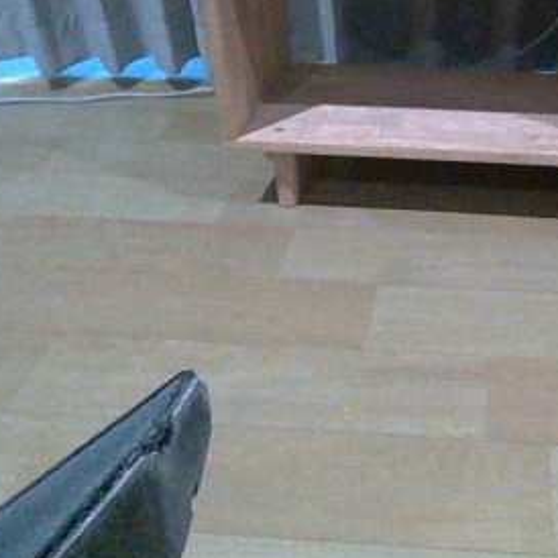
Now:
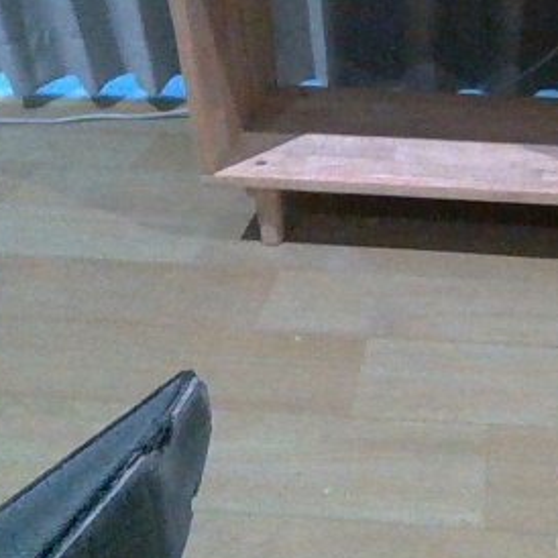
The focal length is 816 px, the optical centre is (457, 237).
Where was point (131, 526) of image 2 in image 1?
on the gripper
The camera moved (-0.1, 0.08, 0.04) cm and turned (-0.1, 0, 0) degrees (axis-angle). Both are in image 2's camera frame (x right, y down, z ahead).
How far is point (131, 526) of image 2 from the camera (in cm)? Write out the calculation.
Match in image 1: it moves with the camera, so can't triangulate
Estimated depth: about 8.1 cm
